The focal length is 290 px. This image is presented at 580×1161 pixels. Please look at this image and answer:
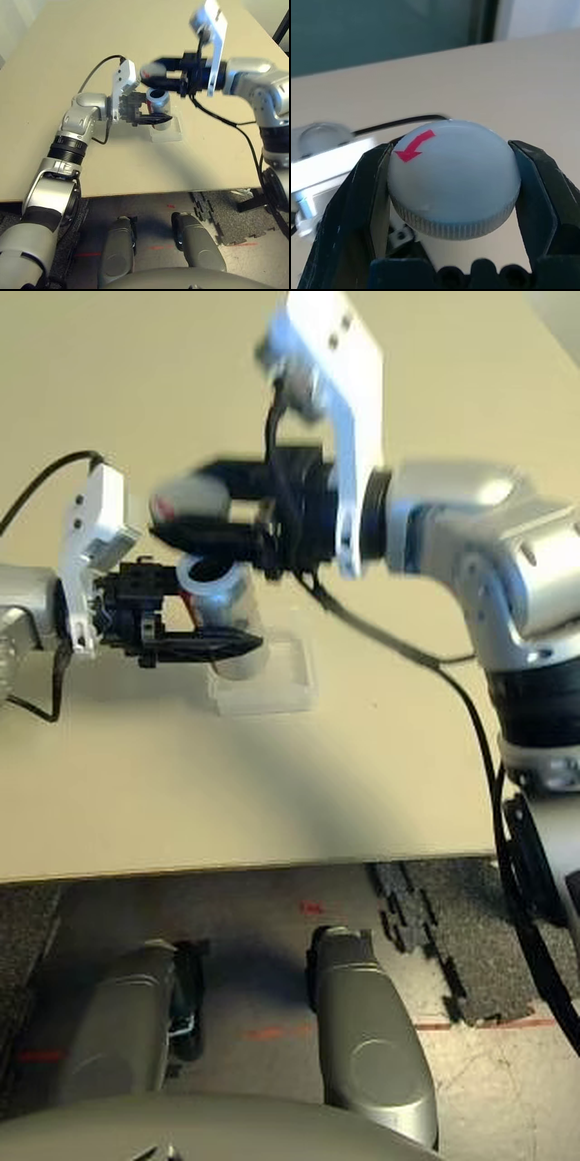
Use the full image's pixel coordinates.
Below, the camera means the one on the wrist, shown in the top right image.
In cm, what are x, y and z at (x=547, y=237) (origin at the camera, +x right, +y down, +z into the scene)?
(3.3, 2.7, 8.8)

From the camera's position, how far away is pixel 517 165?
0.120 meters

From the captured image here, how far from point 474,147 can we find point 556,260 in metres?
0.062

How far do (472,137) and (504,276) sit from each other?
0.070 m

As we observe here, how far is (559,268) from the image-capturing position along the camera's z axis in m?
0.063

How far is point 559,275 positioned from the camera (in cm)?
6.2

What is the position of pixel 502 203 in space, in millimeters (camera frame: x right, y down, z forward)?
(24, 21, 107)

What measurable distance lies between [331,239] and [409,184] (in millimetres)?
39

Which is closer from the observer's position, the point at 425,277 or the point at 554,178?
the point at 425,277

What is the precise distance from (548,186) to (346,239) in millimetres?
63

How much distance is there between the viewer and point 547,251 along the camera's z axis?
89mm

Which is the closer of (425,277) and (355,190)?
(425,277)

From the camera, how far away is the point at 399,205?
4.18 inches

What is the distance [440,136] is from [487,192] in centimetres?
3.2

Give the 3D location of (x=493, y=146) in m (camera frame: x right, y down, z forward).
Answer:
(0.024, 0.001, 0.123)

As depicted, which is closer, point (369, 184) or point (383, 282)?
point (383, 282)

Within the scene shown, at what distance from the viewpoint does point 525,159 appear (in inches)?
4.49

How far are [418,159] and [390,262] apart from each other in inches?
2.21

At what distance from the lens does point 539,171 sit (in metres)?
0.103

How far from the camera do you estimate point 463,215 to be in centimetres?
10.3

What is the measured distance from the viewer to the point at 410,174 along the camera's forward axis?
4.42 inches
